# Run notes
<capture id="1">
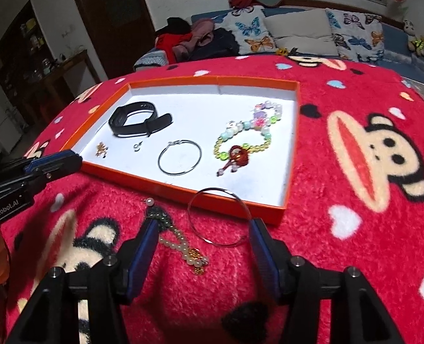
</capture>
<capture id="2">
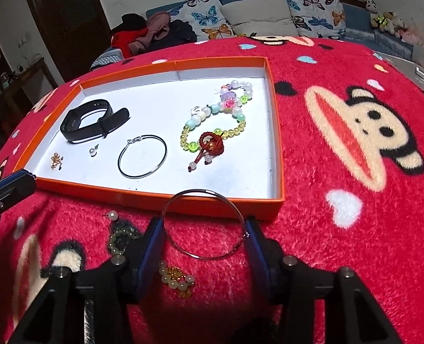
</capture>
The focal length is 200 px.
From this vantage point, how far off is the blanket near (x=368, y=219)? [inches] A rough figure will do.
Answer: ~4 inches
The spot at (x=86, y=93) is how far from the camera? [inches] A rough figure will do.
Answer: ~11 inches
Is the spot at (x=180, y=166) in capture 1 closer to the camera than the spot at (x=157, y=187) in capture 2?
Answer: no
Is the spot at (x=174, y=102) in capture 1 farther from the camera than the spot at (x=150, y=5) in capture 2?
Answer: no
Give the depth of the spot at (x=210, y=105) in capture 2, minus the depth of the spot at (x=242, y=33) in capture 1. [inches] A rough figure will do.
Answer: -44 inches
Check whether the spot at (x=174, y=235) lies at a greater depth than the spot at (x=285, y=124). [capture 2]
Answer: no
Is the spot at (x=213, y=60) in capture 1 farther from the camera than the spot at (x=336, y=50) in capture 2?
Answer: yes
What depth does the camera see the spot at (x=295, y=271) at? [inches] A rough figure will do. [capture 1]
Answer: ~3 inches
